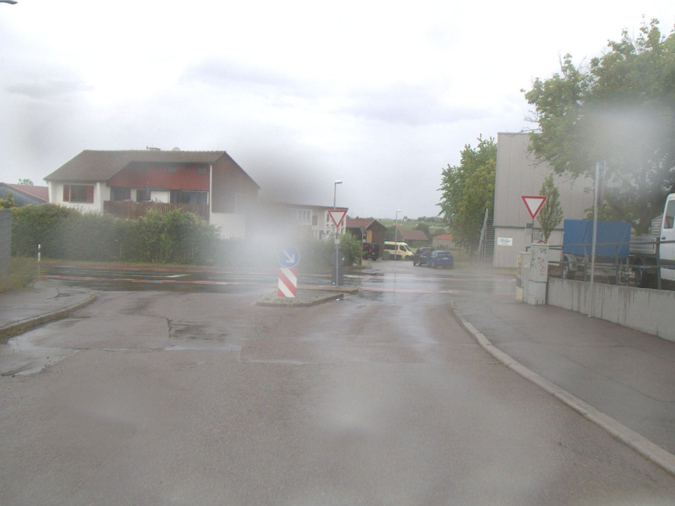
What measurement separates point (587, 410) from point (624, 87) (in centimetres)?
1495

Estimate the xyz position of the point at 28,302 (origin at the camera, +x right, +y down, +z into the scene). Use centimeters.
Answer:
(-710, 108, 1644)

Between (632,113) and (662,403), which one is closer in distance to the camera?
(662,403)

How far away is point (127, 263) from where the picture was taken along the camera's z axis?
47.1 m

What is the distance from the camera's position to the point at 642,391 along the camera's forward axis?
24.6 feet

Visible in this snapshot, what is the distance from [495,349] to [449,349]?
75cm

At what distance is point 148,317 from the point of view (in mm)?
15072

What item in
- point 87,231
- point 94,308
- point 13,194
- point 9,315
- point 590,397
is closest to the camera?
point 590,397

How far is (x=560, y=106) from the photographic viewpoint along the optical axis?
70.6 feet

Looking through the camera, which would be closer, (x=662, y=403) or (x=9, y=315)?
(x=662, y=403)

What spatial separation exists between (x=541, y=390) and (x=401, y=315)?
8792 millimetres

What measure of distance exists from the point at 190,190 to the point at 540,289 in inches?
1707

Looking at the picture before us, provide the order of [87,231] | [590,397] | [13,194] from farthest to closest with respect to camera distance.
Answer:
[13,194], [87,231], [590,397]

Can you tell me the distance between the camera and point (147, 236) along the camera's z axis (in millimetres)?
48281

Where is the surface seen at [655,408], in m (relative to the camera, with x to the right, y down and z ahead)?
(3.03, 1.42, 6.69)

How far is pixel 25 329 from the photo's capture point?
12252mm

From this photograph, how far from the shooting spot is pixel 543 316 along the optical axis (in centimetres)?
1520

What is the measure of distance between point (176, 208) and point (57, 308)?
41.5m

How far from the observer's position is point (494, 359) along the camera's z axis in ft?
33.5

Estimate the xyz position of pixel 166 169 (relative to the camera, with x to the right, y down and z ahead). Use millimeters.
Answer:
(-14076, -6536, 58755)

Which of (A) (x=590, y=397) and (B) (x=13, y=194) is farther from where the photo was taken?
(B) (x=13, y=194)

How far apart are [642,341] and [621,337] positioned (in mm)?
945

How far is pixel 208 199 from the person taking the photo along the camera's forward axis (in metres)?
57.8
